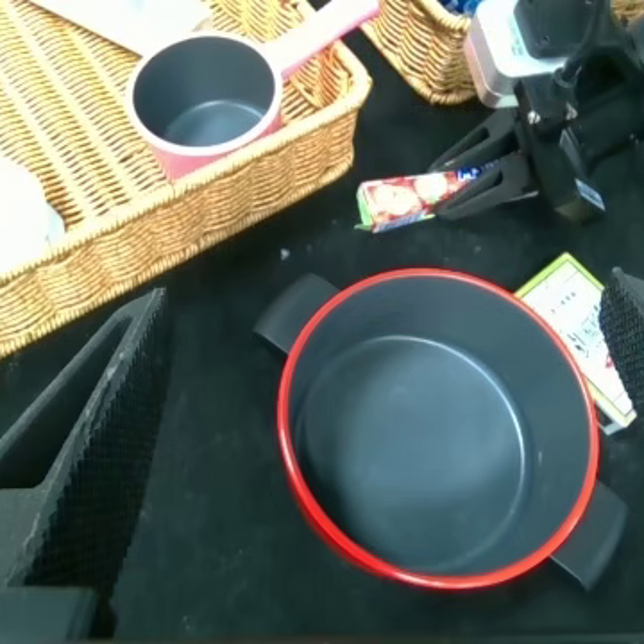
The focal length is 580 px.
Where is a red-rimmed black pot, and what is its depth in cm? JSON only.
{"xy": [437, 428], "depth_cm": 32.1}
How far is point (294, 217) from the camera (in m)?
0.372
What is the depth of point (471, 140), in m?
0.362
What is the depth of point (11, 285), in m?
0.274
